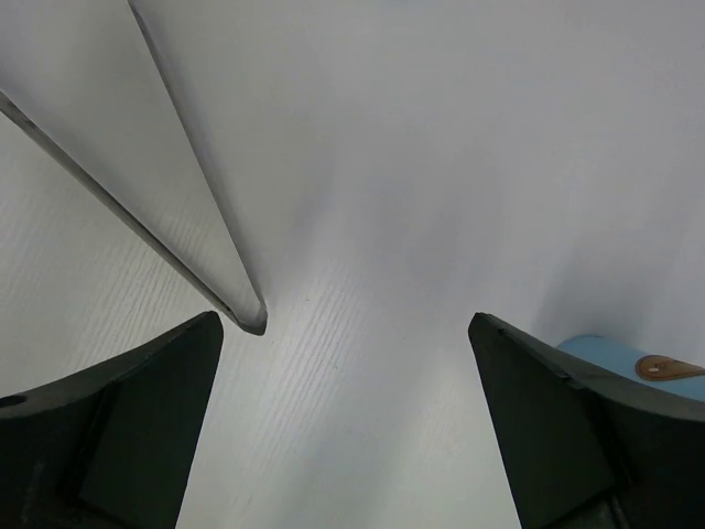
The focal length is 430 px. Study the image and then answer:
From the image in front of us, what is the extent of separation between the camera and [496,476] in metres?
0.371

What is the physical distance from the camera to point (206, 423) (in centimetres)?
30.9

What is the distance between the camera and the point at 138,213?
28.6 centimetres

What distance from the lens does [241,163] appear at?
0.298 meters

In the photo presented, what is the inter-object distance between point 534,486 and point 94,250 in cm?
28.8

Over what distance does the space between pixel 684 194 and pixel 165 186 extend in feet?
1.452

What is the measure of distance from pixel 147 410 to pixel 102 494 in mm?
19

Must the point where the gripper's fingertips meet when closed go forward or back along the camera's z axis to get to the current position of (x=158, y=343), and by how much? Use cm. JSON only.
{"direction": "back", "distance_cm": 4.0}

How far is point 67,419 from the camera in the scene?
0.226 ft

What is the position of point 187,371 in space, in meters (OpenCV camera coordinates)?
(-0.046, 0.029, 0.119)

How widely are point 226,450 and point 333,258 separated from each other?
0.162 metres

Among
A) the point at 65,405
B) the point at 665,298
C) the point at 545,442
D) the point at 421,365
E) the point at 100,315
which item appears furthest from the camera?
the point at 665,298

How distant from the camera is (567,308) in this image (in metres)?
0.372

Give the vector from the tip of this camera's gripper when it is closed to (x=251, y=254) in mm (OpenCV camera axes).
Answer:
(-71, -30, 156)

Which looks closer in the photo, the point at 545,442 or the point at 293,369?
the point at 545,442

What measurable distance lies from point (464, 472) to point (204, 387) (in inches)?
11.83

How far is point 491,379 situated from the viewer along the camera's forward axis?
0.132 metres

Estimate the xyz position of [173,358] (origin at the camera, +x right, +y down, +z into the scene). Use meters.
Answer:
(-0.046, 0.023, 0.109)

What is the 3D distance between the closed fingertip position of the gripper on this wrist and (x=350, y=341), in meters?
0.183

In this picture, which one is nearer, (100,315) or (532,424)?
(532,424)

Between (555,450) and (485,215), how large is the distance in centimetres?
27.4

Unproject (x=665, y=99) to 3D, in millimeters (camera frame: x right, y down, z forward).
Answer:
(276, -149, 376)

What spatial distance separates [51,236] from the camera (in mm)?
275

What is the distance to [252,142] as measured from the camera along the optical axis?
29.9 centimetres

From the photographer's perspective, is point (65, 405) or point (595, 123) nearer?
point (65, 405)

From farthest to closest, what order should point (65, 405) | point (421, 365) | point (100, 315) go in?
point (421, 365)
point (100, 315)
point (65, 405)

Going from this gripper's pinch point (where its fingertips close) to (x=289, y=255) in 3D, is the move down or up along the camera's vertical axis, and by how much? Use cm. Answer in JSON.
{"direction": "up", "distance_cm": 2.9}
